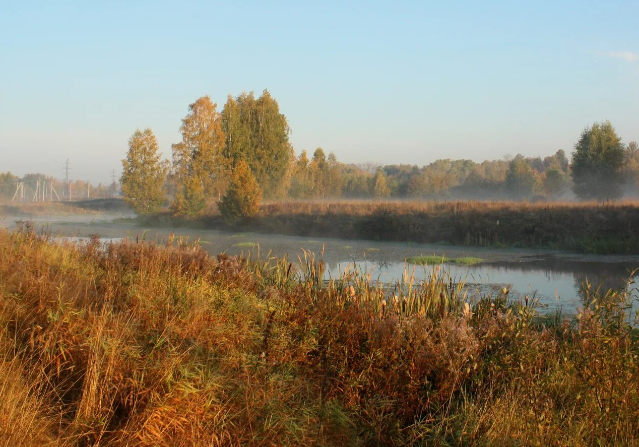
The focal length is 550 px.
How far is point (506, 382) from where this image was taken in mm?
5009

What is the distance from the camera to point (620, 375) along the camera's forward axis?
468 cm

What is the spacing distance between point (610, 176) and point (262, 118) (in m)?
29.9

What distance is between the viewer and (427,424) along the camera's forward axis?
14.7 feet

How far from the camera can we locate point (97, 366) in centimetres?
395

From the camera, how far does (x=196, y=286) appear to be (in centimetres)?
634

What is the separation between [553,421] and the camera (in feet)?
14.2

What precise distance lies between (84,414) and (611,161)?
47727mm

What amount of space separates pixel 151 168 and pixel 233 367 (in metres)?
41.3

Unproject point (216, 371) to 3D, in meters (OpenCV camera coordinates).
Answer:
(-0.84, 1.20, 4.46)

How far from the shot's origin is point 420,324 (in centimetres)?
541

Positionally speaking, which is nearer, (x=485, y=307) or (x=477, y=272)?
(x=485, y=307)

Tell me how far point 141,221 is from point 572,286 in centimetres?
3476

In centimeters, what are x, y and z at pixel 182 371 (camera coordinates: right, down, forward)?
(-100, 109, 402)

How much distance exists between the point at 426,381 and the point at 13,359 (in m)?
3.39

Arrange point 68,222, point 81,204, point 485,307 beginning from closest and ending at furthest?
point 485,307 < point 68,222 < point 81,204

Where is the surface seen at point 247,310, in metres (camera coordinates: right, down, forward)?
(-0.80, 0.96, 6.04)

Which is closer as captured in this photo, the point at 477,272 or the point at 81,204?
the point at 477,272

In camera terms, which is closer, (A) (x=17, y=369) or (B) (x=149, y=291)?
(A) (x=17, y=369)

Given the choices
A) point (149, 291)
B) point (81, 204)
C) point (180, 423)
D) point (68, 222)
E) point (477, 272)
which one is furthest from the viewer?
point (81, 204)

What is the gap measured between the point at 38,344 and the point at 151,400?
152 centimetres

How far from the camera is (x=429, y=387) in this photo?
484cm

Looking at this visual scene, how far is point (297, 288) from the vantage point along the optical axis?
7.22 m
